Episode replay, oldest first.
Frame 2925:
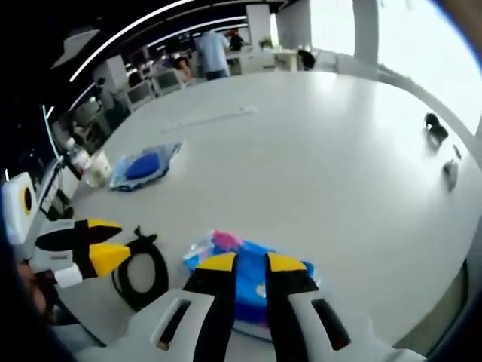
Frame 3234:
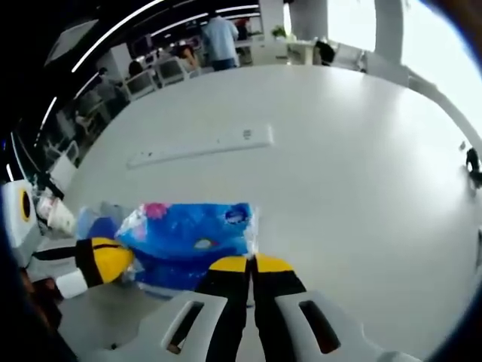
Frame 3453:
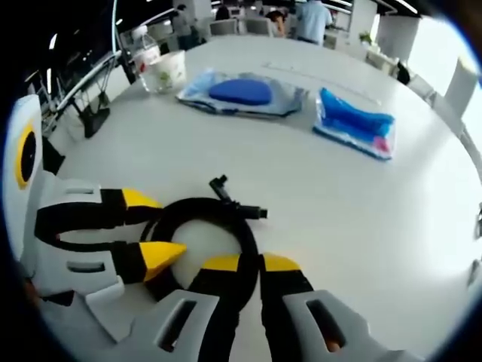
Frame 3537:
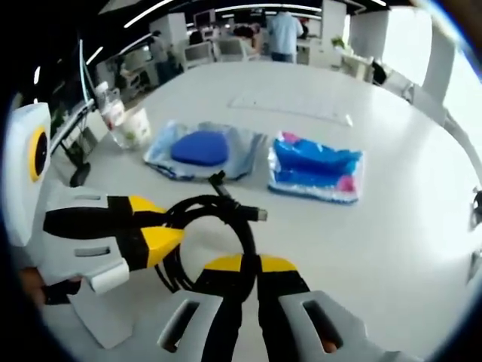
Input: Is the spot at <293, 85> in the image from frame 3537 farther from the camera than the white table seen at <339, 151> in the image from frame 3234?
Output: Yes.
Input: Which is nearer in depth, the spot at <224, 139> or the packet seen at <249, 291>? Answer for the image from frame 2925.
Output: The packet seen at <249, 291>.
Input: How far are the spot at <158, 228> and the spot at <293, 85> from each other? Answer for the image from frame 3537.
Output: About 0.532 m.
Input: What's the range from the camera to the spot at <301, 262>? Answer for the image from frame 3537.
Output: About 0.153 m.
